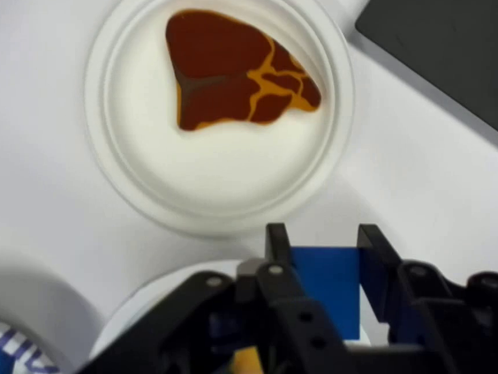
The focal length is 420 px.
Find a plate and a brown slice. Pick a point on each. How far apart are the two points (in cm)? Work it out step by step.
Plate: pixel (218, 175), depth ≈ 26.3 cm
Brown slice: pixel (221, 60), depth ≈ 24.6 cm
Offset across the image ≈ 6.6 cm
Depth offset = 26.3 - 24.6 = 1.7 cm
Straight-line distance = √(offset across the image² + depth offset²) = √(6.6² + 1.7²) = 6.8 cm
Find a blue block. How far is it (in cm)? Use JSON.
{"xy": [330, 293], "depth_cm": 16.9}
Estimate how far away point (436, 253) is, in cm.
28.1
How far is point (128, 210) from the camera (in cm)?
26.6
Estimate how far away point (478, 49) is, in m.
0.250
